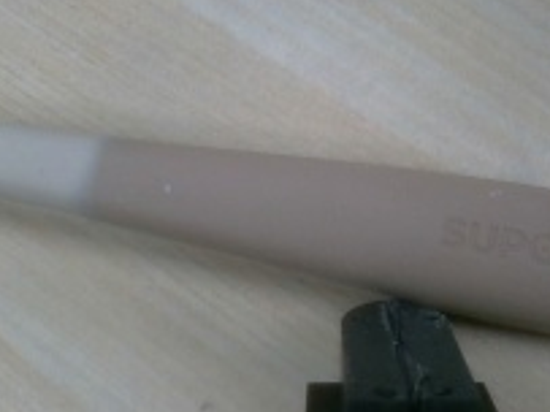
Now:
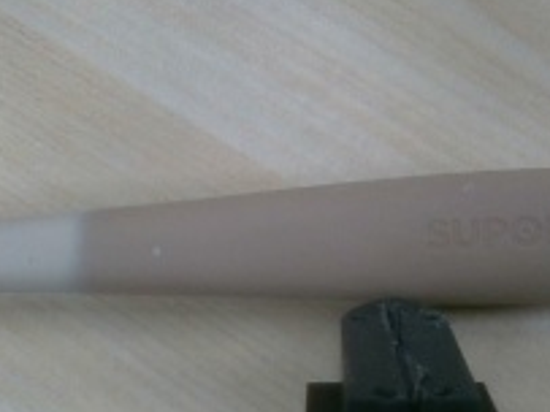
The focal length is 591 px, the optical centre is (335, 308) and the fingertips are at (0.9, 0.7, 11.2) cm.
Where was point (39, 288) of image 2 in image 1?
[47, 203]
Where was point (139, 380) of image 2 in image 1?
[173, 300]
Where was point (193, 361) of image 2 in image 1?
[229, 284]
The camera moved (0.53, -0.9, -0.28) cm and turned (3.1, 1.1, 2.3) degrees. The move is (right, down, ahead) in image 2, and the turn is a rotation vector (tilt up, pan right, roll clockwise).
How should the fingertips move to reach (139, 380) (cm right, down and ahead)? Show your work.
Match in image 1: (173, 300)
Lens distortion: small
Without the rotation = (173, 300) rotated by (-3.1, -1.1, -2.3) degrees = (161, 339)
Parallax in y = 339 − 380 = -41 px
Pixels from centre = 339 − 308 = 31 px
Depth = (focal length × move down − pixels from centre × move ahead) / parallax = (591 × (-0.9) − 31 × (-0.28)) / (-41) = (-531.9 − (-8.68)) / (-41) = -523.22 / (-41) = 12.8 cm
Right of the camera = (x − centre x) × depth / focal length = (139 − 335) × 12.8 / 591 = -4.2 cm
Down from the camera = (y − centre y) × depth / focal length = (380 − 308) × 12.8 / 591 = 1.6 cm
From the fingertips = (right, down, depth) − fingertips = (-4.2, 1.6, 12.8) − (0.9, 0.7, 11.2) = (-5.1, 0.9, 1.6) cm
If I closed now, would that point be between the fingertips? no
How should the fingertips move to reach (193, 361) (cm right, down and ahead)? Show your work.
Match in image 1: (229, 284)
Lens distortion: small
Without the rotation = (229, 284) rotated by (-3.1, -1.1, -2.3) degrees = (217, 320)
Parallax in y = 320 − 361 = -41 px
Pixels from centre = 320 − 308 = 12 px
Depth = (focal length × move down − pixels from centre × move ahead) / parallax = (591 × (-0.9) − 12 × (-0.28)) / (-41) = (-531.9 − (-3.36)) / (-41) = -528.54 / (-41) = 12.9 cm
Right of the camera = (x − centre x) × depth / focal length = (193 − 335) × 12.9 / 591 = -3.1 cm
Down from the camera = (y − centre y) × depth / focal length = (361 − 308) × 12.9 / 591 = 1.2 cm
From the fingertips = (right, down, depth) − fingertips = (-3.1, 1.2, 12.9) − (0.9, 0.7, 11.2) = (-4.0, 0.5, 1.7) cm
If I closed now, would that point be between the fingertips? maybe
